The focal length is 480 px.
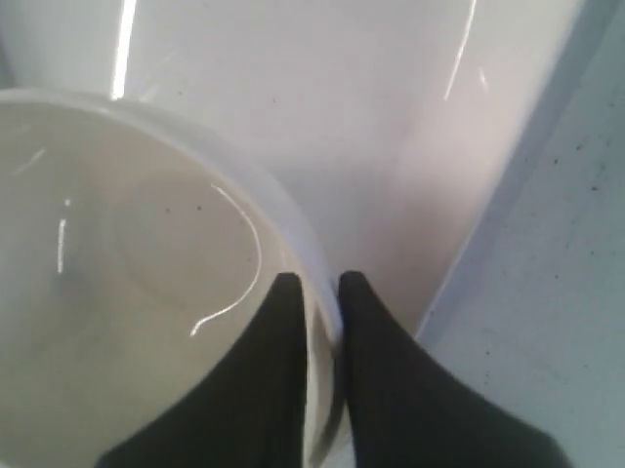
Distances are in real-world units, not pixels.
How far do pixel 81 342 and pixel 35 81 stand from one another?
0.082m

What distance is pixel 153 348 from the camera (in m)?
0.156

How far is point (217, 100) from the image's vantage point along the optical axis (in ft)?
0.464

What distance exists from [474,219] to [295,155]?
0.180ft

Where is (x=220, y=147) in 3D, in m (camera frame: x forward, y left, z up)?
(0.145, 0.027, 0.020)

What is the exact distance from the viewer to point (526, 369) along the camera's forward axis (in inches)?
5.99

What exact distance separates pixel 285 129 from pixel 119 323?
0.269 ft

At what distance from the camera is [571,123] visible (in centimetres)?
12.4

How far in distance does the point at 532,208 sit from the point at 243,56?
0.298 ft

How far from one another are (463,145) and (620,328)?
0.072m

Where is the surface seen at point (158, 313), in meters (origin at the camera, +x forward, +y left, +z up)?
(0.159, 0.050, -0.033)

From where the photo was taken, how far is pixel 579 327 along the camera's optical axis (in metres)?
0.144

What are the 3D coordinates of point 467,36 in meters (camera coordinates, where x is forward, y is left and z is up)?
(0.123, -0.040, 0.045)

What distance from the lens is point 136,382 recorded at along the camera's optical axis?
5.96 inches

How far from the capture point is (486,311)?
148mm

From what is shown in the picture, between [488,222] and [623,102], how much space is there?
1.73 inches

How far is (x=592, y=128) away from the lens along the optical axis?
12.4cm

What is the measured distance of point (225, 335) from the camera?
157mm
